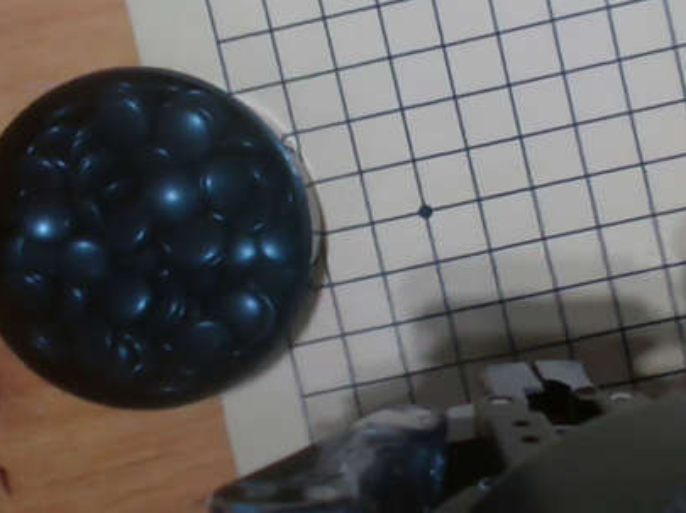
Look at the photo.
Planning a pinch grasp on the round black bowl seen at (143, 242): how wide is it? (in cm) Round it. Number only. 13
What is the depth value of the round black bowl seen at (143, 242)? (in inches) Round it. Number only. 12
